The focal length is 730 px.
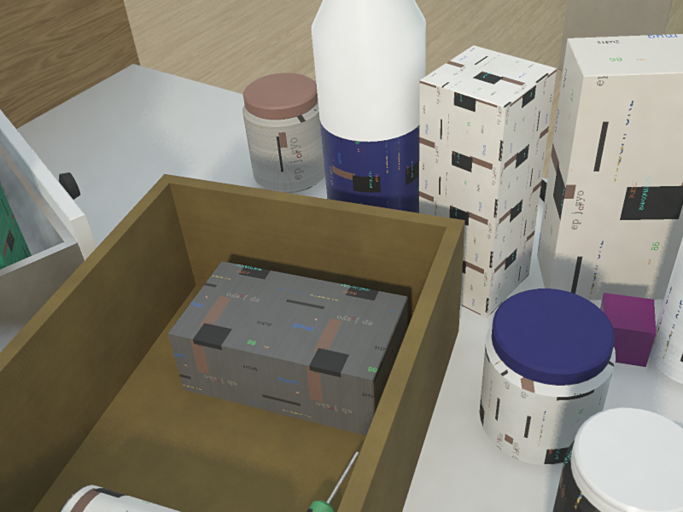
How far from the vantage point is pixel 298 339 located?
0.541m

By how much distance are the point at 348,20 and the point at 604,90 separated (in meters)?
0.188

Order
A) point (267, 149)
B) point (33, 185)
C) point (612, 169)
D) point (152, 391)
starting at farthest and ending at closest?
point (267, 149) > point (33, 185) > point (152, 391) > point (612, 169)

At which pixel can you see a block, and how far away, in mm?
(631, 327), 568 mm

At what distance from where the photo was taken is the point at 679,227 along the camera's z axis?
59.1cm

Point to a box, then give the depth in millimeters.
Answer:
(290,345), 536 millimeters

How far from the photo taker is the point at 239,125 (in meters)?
0.925

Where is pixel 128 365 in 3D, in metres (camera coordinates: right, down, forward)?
(-0.176, 0.091, 0.605)

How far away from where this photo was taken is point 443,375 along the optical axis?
0.586m

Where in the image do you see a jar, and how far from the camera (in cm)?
[545,373], 46.2 cm

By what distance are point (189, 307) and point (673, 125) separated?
0.387 meters

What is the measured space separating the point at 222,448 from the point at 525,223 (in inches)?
12.09

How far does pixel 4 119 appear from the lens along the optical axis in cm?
68.7

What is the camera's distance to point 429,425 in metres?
0.557

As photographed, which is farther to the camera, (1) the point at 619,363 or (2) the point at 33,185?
(2) the point at 33,185

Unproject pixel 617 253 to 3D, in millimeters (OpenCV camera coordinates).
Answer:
(230, -2, 612)

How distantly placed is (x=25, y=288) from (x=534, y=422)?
390 millimetres

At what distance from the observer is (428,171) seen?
0.590m

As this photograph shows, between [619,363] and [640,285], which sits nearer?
[619,363]

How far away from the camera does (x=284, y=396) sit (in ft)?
1.809
